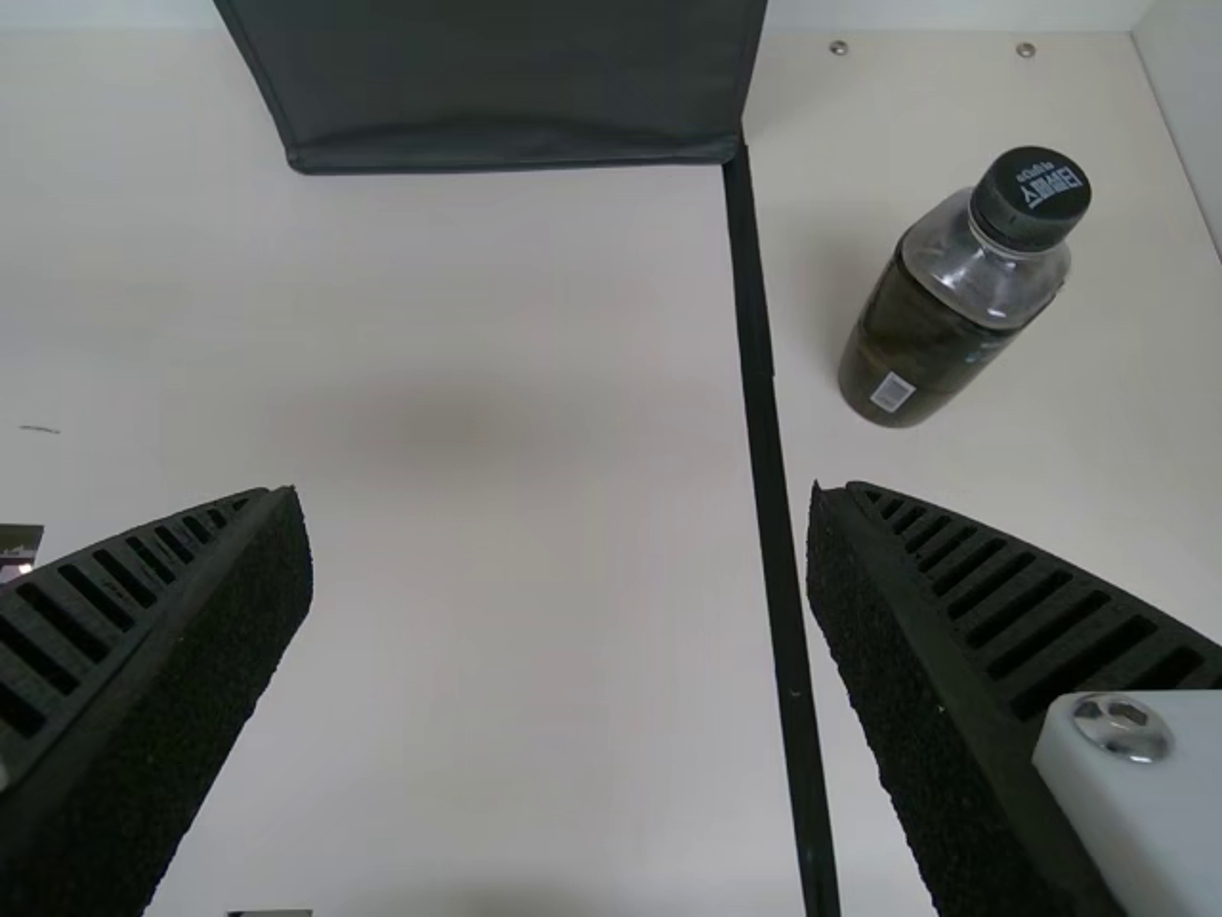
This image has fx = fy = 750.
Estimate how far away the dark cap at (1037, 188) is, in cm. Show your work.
Real size ~ 4.2 cm
Opposite edges: (997, 243), (1063, 155)
Size in pixels = sqrt((1063 - 997)**2 + (243 - 155)**2) = 110 px
Distance = focal length * real size / size in pixels = 750 * 4.2 / 110 = 28.6 cm
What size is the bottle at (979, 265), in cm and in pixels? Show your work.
Real size ~ 16.3 cm
Opposite edges: (846, 399), (1078, 167)
Size in pixels = sqrt((1078 - 846)**2 + (399 - 167)**2) = 328 px
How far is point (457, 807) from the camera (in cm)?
34.6
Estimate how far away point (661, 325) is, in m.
0.450
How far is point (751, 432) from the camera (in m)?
0.425
